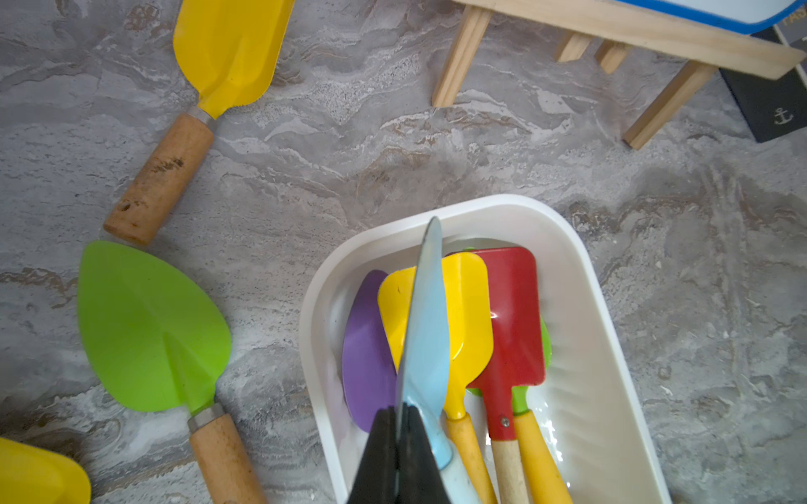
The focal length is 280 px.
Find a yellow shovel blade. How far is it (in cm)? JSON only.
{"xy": [228, 35], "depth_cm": 18.9}
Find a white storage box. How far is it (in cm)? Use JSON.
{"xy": [586, 408], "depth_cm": 18.5}
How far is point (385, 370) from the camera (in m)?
0.181
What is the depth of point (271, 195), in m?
0.198
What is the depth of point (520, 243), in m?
0.198
